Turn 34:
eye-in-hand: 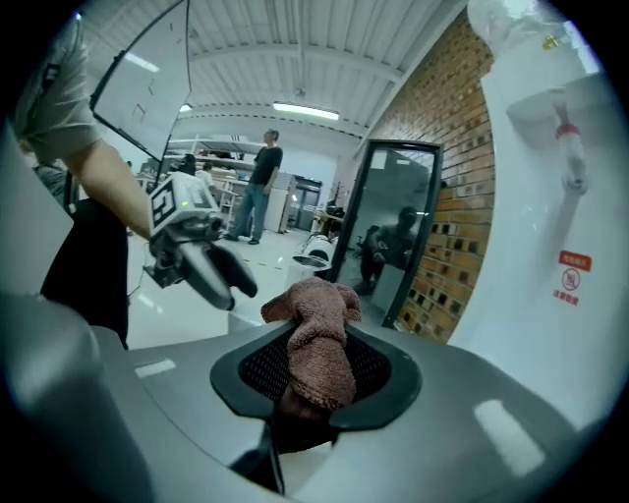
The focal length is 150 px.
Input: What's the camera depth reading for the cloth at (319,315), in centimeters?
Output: 7.9 cm.
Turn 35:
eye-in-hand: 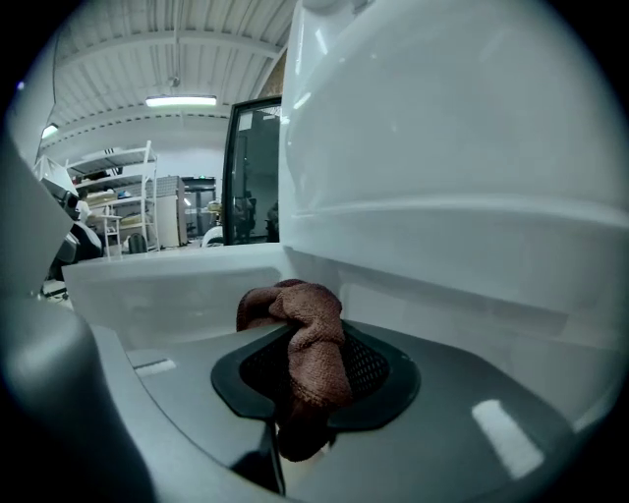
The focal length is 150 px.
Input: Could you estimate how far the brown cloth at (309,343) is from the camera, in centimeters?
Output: 7.0 cm.
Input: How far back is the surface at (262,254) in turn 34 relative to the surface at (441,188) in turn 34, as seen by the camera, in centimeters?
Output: 126.2 cm.
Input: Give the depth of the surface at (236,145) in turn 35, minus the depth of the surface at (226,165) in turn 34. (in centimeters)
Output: -215.0 cm.
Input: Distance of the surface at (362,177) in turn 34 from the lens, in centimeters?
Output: 68.9 cm.
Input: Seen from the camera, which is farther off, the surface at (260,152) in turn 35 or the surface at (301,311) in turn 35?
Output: The surface at (260,152) in turn 35.
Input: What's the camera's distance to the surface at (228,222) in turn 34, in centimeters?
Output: 281.0 cm.
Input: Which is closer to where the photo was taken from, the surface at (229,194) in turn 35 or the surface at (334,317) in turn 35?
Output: The surface at (334,317) in turn 35.
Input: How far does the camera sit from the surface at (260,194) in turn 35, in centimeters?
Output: 61.5 cm.
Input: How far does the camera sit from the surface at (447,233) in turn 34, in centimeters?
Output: 54.8 cm.
